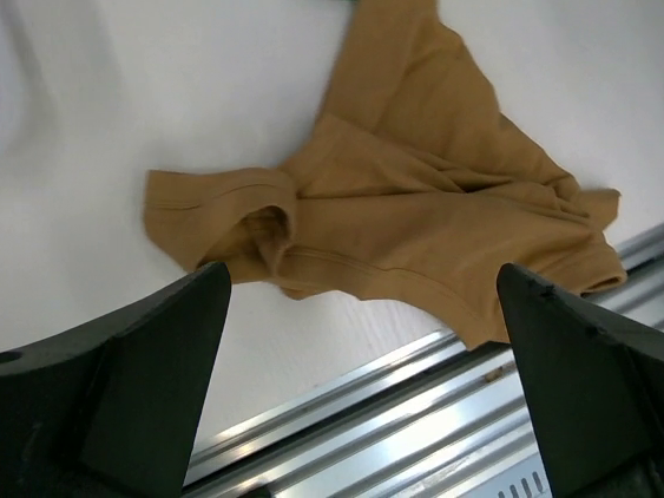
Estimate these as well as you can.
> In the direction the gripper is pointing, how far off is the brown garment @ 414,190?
Looks like 0.143 meters.
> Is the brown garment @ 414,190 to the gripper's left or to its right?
Right, as far as I can tell.
